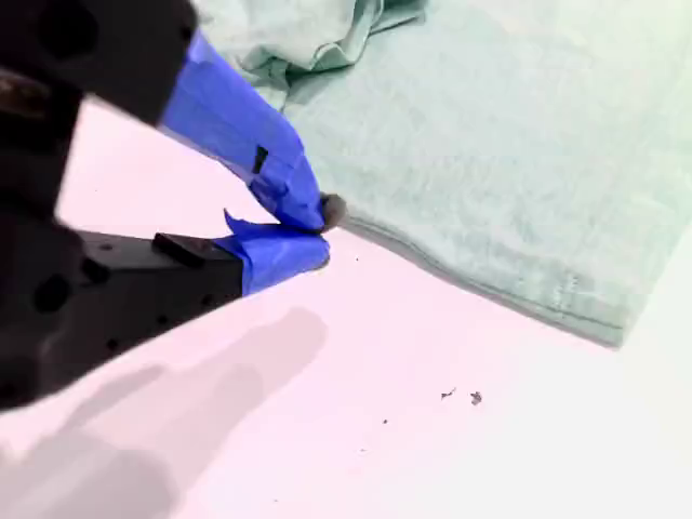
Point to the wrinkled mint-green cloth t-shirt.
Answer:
(508, 141)

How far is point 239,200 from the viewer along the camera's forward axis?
0.205 m

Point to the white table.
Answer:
(434, 431)

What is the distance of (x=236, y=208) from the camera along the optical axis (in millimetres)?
202

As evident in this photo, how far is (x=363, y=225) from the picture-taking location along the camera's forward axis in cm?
19.4

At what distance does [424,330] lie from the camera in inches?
6.29
